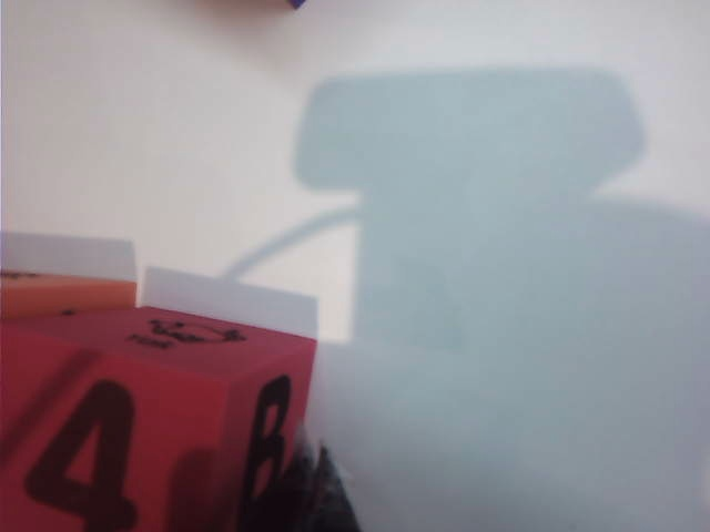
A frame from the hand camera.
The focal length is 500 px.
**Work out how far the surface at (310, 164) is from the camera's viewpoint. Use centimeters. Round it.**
13 cm.

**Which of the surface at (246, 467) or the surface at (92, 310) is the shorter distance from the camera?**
The surface at (246, 467).

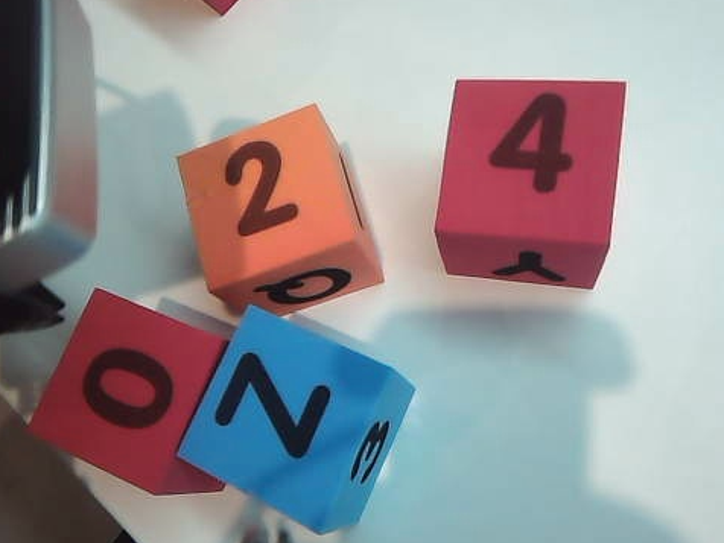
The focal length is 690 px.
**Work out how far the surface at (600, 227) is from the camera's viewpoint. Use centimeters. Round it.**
20 cm.

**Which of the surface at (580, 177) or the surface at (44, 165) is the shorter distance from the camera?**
The surface at (44, 165).

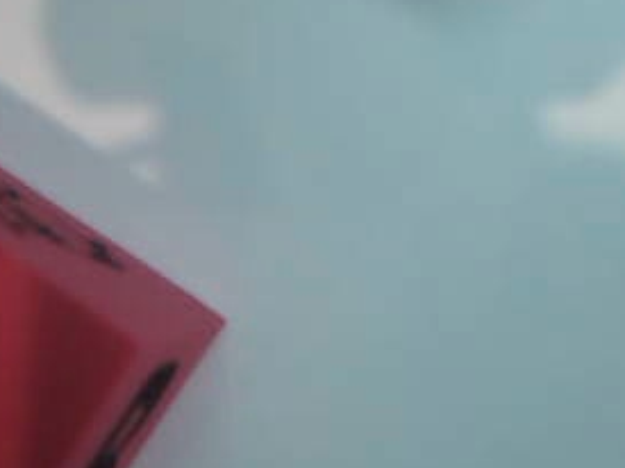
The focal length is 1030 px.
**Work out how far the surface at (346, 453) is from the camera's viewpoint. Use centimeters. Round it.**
14 cm.

